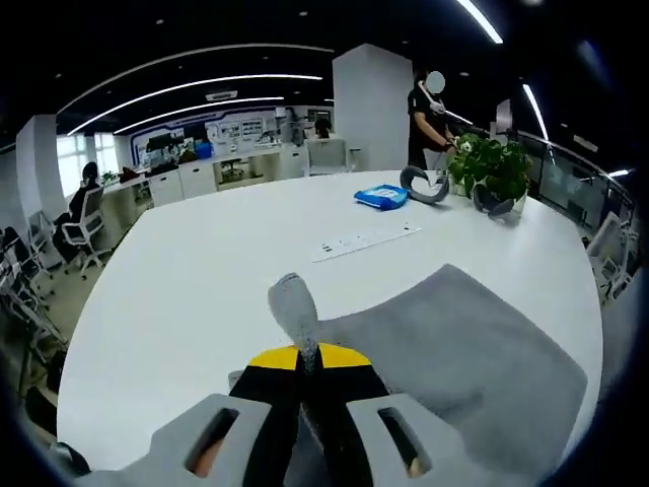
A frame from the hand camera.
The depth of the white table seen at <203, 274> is 31.7cm.
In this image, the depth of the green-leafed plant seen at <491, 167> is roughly 53.5cm.
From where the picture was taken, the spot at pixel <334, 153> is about 202.7cm away.
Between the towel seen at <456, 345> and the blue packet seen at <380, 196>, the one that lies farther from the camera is the blue packet.
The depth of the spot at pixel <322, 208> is 57.1cm.
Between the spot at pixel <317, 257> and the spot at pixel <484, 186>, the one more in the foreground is the spot at pixel <317, 257>.
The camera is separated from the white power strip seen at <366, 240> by 40.9cm.
